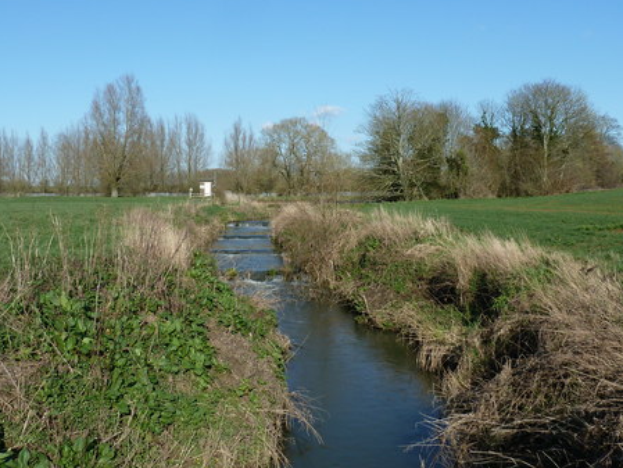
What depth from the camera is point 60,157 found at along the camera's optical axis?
7370 cm

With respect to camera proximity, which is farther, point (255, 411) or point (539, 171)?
point (539, 171)

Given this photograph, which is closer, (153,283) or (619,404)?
(619,404)

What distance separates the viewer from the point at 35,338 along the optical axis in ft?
20.7

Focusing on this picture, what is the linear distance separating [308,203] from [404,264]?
29.7 ft

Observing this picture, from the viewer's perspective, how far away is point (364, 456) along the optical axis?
6.92 meters

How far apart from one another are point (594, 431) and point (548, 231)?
16.4 meters

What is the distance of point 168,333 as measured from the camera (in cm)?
694

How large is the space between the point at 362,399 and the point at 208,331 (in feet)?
8.23

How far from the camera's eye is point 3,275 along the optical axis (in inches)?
343

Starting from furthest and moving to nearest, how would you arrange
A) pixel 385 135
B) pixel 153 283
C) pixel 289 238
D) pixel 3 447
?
pixel 385 135
pixel 289 238
pixel 153 283
pixel 3 447

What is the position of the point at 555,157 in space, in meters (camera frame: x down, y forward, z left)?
(-6.72, 55.20, -21.38)

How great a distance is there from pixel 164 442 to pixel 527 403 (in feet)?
11.8

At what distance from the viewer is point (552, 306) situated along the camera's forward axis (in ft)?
24.9

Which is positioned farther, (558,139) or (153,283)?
(558,139)

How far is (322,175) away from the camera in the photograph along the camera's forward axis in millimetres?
21714

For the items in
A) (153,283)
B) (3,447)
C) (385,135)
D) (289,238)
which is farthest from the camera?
(385,135)

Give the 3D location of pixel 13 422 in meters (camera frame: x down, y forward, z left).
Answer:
(1.60, 5.20, 2.52)

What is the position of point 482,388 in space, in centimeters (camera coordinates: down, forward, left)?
(180, 744, -200)

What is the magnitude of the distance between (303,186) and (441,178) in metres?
31.5

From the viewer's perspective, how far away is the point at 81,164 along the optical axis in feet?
234

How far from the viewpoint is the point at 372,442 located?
7290 mm

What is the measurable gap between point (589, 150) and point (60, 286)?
189 feet
